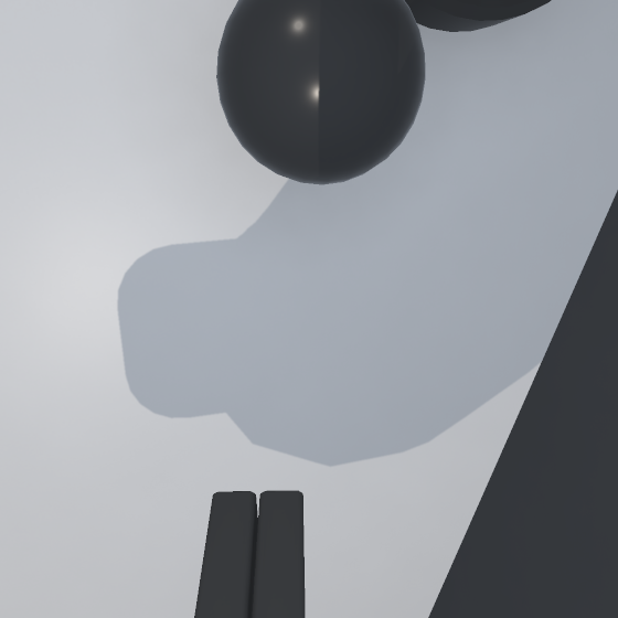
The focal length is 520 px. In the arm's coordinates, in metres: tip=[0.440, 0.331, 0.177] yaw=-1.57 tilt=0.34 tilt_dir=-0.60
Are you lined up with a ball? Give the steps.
Ball: at (320, 84)
Going straight down, the gripper lands at: (229, 357)
Offset right in the picture ≈ 0.021 m
Offset up in the picture ≈ 0.090 m
Picture right, in the arm's axes = (cos(yaw), sin(yaw)) = (cos(-1.57), sin(-1.57)) = (0.001, -1.000)
Picture up, in the arm's axes = (-sin(yaw), cos(yaw)) = (1.000, 0.001)
Move = offset right · picture right + offset up · picture up = 0.021 · (0.001, -1.000) + 0.090 · (1.000, 0.001) = (0.090, -0.021) m
New position = tip + move = (0.440, 0.331) + (0.090, -0.021) = (0.530, 0.310) m
Distance to move = √(0.090² + (-0.021)²) = 0.092 m
Lined up (within 0.02 m)? 0.092 ≥ 0.02, so no
